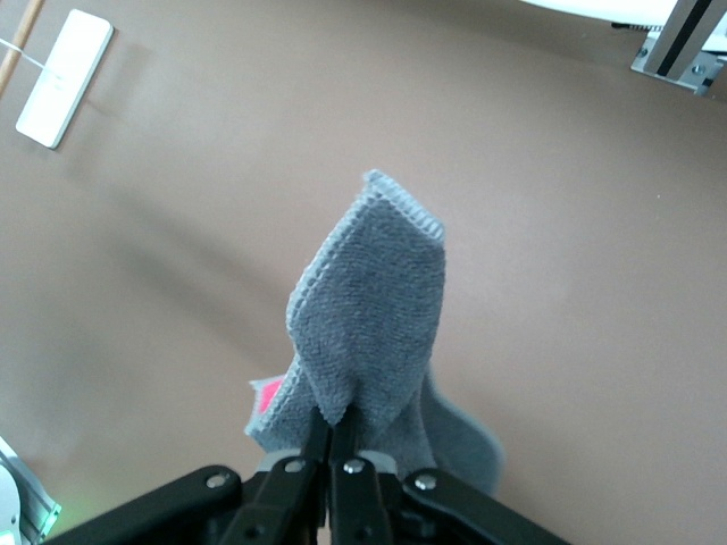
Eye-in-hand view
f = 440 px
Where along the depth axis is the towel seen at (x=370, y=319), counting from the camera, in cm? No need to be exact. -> about 15 centimetres
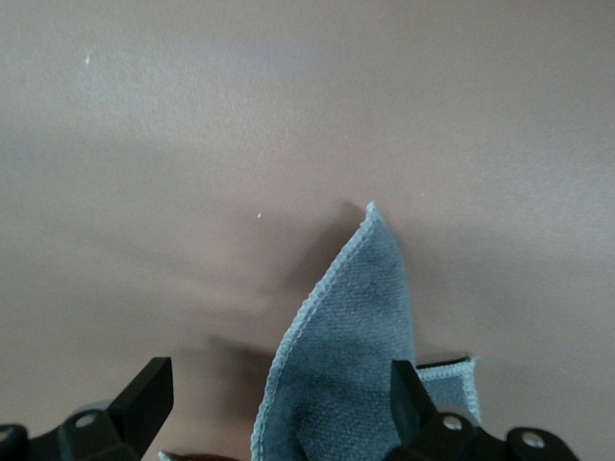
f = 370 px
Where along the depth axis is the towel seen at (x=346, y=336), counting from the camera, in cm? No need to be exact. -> about 16 centimetres
